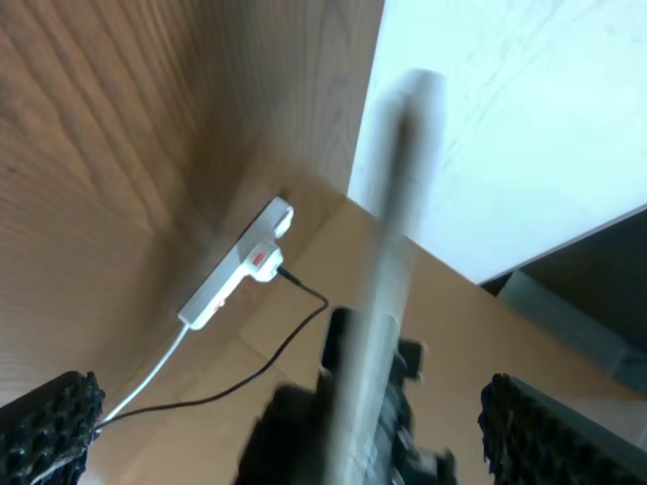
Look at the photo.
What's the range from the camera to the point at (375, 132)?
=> Roughly 0.735 m.
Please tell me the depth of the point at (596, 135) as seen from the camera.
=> Roughly 0.466 m.
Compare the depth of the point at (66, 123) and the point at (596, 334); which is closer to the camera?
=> The point at (66, 123).
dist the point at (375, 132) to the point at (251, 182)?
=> Roughly 0.317 m.
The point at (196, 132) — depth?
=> Roughly 0.330 m.
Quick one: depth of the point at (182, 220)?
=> Roughly 0.401 m.
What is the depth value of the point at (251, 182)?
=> Roughly 0.492 m.
